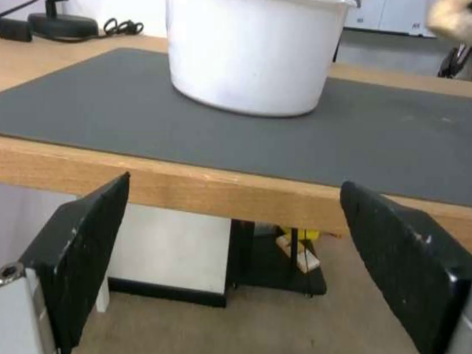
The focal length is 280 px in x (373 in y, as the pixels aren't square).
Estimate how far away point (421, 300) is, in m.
0.084
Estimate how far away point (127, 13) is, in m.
0.786
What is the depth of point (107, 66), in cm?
41.7
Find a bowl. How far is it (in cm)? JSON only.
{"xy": [253, 47], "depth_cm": 26.1}
